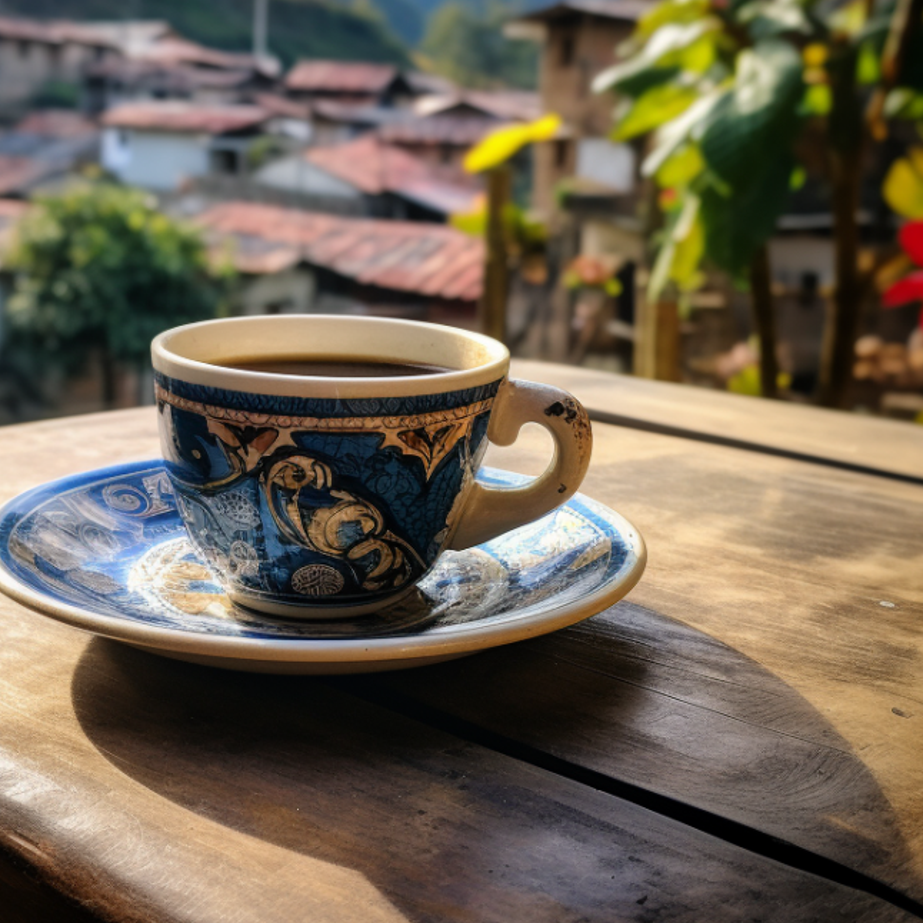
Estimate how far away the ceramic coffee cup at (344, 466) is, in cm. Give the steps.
Opposite edges: (163, 452), (592, 452)
Actual size ≈ 16.1 cm
Apparent size = 592 - 163 = 429 px
Focal length ≈ 1140 px
Distance from the camera = focal length · actual size / apparent size = 1140 · 16.1 / 429 = 42.8 cm
